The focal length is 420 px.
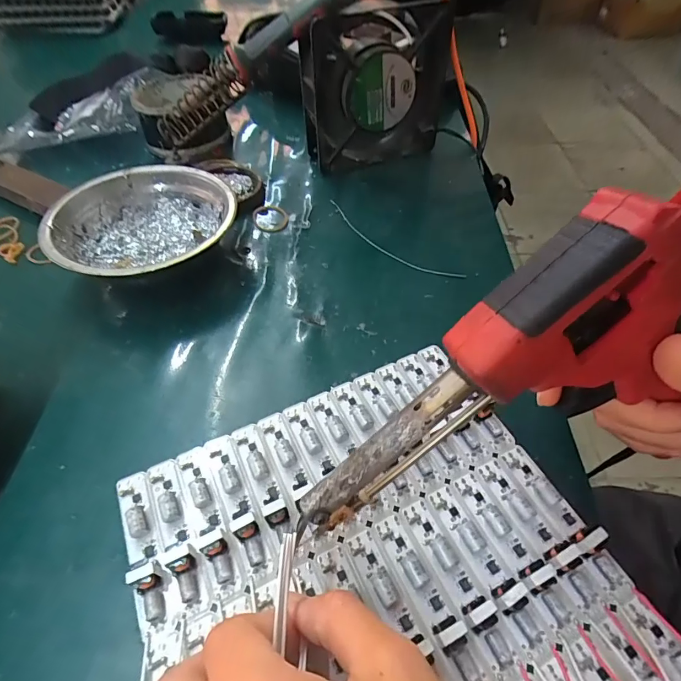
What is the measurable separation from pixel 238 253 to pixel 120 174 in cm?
11.5

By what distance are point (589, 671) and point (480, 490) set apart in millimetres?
76

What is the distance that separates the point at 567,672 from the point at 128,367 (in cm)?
26.3

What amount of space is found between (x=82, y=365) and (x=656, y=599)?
41.8cm

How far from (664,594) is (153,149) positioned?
576 millimetres

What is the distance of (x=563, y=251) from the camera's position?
141 millimetres

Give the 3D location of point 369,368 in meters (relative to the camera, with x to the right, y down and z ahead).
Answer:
(0.018, 0.017, 0.255)

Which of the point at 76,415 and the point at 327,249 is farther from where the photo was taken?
the point at 327,249

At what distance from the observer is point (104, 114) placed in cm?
44.1

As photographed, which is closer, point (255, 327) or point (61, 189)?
point (255, 327)

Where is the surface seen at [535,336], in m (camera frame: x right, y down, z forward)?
(0.064, -0.001, 0.139)

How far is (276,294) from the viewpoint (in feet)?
0.98

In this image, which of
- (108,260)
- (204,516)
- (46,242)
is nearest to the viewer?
(204,516)

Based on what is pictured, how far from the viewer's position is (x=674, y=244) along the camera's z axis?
134 millimetres

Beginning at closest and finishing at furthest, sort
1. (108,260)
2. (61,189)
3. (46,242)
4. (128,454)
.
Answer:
1. (128,454)
2. (46,242)
3. (108,260)
4. (61,189)

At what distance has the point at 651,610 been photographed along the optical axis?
0.18 metres

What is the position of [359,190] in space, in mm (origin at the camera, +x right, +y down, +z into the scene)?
(17, -135, 380)

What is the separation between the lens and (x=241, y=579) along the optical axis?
18.6 centimetres

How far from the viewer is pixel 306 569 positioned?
188mm

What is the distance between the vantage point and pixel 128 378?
25.3cm

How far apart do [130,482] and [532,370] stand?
0.641 ft

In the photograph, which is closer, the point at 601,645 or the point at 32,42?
the point at 601,645

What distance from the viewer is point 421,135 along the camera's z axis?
0.39 m
